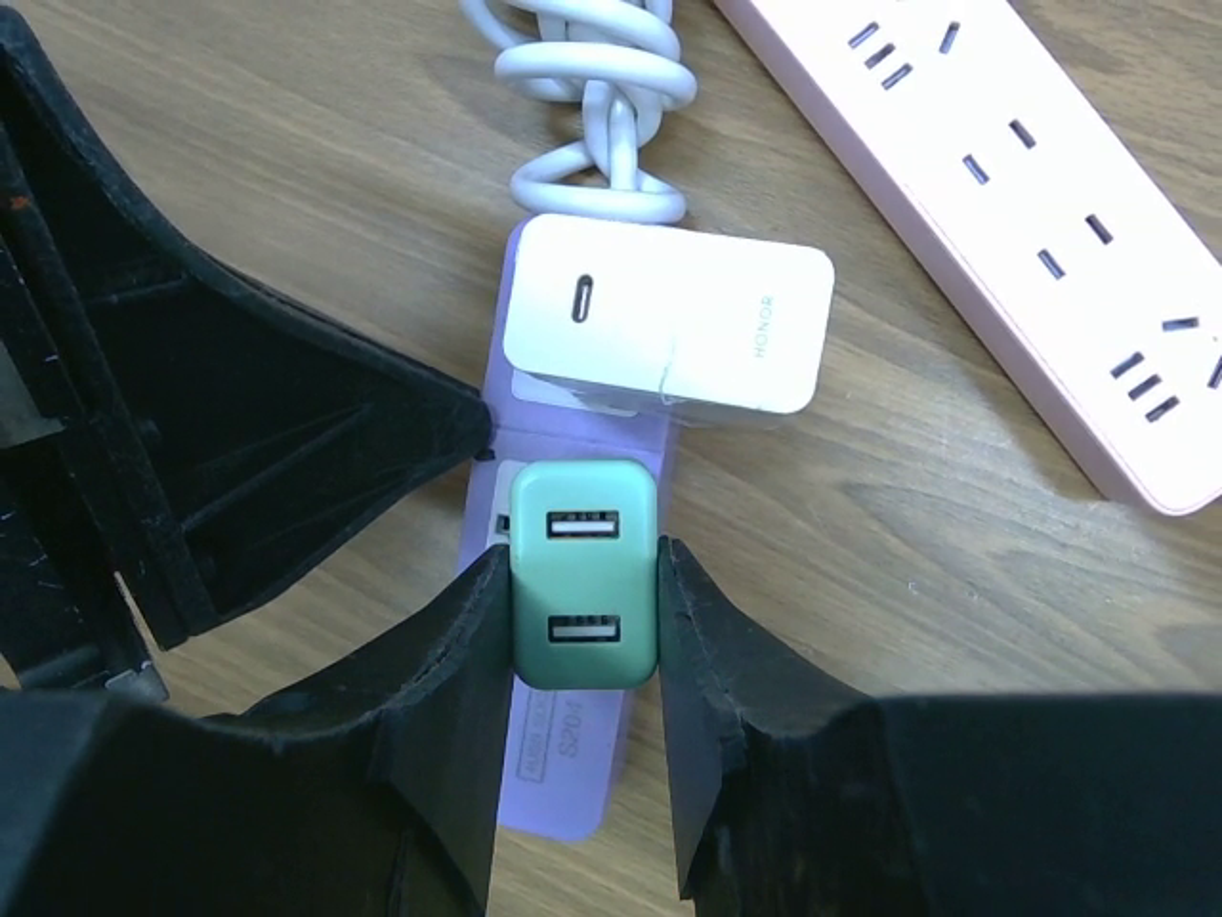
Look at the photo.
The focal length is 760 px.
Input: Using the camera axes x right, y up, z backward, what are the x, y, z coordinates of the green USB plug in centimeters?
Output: (-0.5, -0.9, -13.2)
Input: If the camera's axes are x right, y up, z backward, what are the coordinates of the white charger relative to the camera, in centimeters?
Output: (1.4, 2.4, -13.0)
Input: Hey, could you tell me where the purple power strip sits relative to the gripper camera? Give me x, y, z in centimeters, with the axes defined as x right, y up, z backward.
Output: (-1.2, -6.8, -18.8)
